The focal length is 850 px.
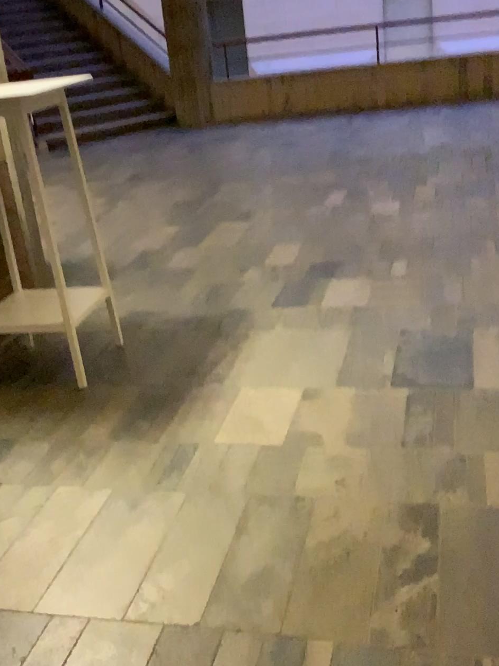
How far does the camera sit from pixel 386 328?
3.75 meters

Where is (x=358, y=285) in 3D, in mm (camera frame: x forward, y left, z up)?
(4165, -530, 232)

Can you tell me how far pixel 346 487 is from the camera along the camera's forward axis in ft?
8.41

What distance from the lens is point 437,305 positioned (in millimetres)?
3948

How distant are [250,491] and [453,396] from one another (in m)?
0.90

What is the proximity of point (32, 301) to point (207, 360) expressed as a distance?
0.89m

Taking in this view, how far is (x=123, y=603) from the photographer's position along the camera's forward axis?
217 cm

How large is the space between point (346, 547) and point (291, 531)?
0.59ft

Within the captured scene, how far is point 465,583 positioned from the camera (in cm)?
211

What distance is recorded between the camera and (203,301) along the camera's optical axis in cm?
422

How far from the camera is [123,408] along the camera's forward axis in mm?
3252

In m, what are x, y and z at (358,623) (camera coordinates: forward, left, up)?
(2.01, -0.26, -0.69)

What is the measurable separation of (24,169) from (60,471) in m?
1.29

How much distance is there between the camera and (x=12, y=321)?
3.71 meters

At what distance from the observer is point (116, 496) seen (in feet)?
8.71

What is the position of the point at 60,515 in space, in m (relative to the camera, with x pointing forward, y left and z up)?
(2.58, 0.59, -0.57)
